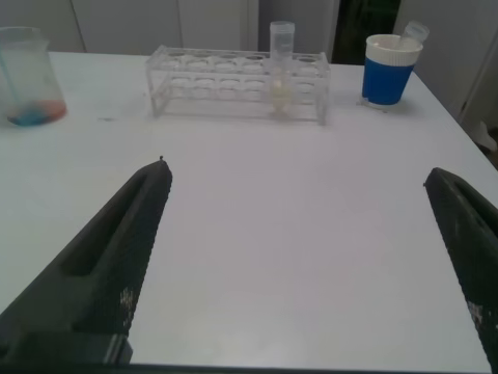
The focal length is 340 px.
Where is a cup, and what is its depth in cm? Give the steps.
Location: (10, 55)
Edge pixels: (3, 28), (29, 125)
Size in the image = √((29 - 3)² + (125 - 28)²) = 100 px
True size ≈ 12.0 cm
Distance = focal length · true size / size in the image = 340 · 12.0 / 100 = 40.8 cm
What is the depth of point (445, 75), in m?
1.49
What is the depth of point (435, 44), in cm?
142.0
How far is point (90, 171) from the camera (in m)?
0.37
